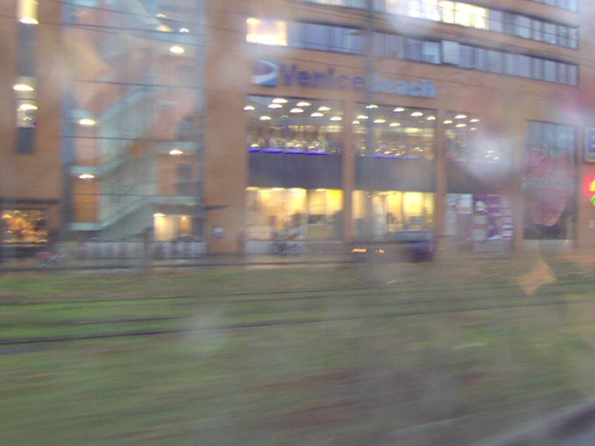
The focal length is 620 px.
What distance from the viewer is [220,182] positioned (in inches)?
1647

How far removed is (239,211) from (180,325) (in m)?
32.3

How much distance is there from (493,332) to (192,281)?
1066 cm

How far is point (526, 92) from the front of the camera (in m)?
49.9

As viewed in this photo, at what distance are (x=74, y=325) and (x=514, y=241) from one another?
4445 centimetres

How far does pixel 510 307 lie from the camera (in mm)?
11354

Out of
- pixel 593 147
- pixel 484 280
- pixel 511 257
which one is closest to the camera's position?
pixel 484 280

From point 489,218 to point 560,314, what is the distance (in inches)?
1593

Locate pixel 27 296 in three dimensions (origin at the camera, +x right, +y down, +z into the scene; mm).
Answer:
(-5870, 1540, 14169)

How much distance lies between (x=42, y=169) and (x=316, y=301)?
3152 cm

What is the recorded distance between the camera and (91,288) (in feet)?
50.7

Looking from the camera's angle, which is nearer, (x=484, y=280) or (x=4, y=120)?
(x=484, y=280)

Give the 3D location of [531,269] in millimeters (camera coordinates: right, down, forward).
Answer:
(8260, 1597, 21261)

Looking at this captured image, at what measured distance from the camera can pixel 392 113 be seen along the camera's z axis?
202 inches

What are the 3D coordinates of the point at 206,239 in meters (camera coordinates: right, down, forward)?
(-5.91, 1.01, 41.65)

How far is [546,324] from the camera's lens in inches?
334

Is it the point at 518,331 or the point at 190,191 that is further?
the point at 190,191

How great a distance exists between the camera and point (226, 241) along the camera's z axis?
137ft

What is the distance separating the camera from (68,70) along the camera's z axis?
120ft

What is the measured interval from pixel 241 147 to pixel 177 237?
7966mm

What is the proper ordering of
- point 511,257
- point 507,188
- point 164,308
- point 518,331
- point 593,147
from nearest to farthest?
point 518,331 → point 164,308 → point 511,257 → point 507,188 → point 593,147

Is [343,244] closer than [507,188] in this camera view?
Yes

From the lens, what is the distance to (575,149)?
5249cm
